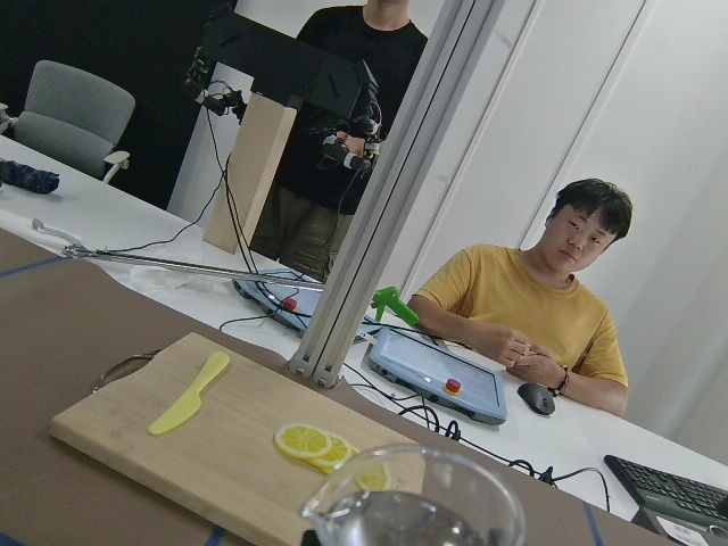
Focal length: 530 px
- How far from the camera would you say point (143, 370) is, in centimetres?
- around 55.5 centimetres
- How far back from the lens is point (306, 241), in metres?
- around 1.681 metres
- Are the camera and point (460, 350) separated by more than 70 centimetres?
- yes
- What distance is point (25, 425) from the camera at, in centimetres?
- around 45.0 centimetres
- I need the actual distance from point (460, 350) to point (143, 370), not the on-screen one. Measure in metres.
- around 0.877 metres
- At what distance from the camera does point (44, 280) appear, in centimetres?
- around 67.3 centimetres
